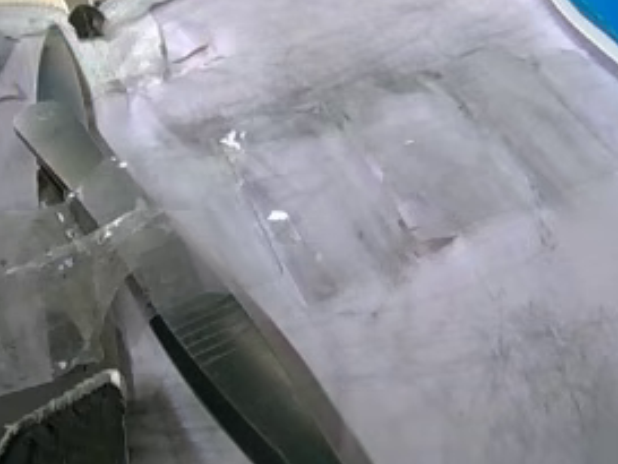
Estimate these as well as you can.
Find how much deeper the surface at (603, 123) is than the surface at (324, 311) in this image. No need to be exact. 23mm
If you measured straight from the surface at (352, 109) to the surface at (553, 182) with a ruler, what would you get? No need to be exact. 34mm
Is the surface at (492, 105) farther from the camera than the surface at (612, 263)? yes
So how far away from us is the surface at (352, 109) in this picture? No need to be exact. 146mm
